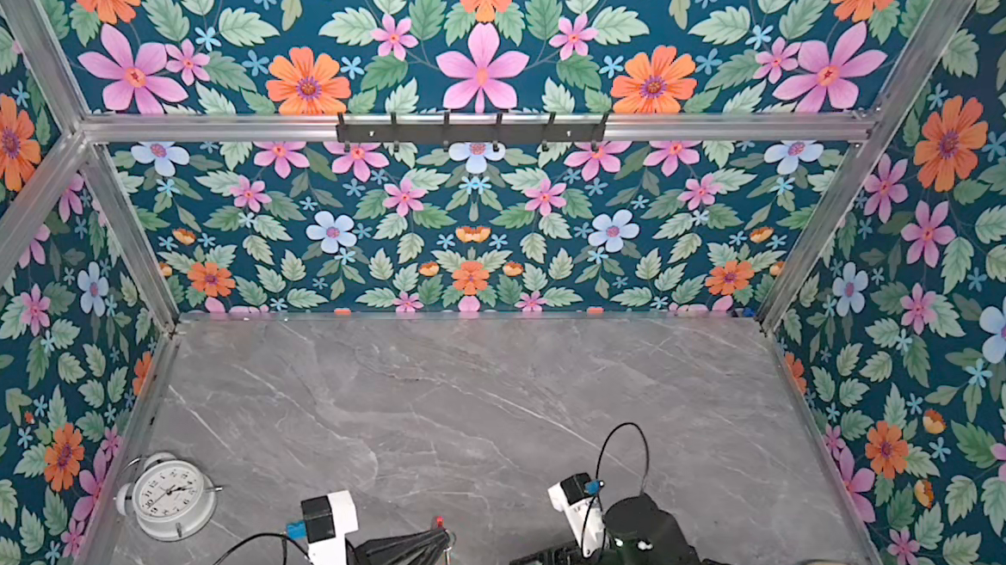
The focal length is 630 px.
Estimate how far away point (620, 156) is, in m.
1.013
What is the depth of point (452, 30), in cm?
85.2
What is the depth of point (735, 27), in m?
0.853
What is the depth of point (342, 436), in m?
1.063
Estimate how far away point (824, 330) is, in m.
1.109
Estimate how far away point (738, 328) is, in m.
1.218
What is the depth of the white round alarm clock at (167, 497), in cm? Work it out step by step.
Opposite edges: (153, 536), (181, 458)
Physical span ≈ 12.1 cm
Apparent span = √((181 − 153)² + (536 − 458)²) = 83 px
Distance = focal length × physical span / apparent span = 630 × 12.1 / 83 = 91.8 cm
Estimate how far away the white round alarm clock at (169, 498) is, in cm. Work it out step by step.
Opposite edges: (124, 482), (214, 513)
Physical span ≈ 13.8 cm
Apparent span = √((214 − 124)² + (513 − 482)²) = 95 px
Distance = focal length × physical span / apparent span = 630 × 13.8 / 95 = 91.5 cm
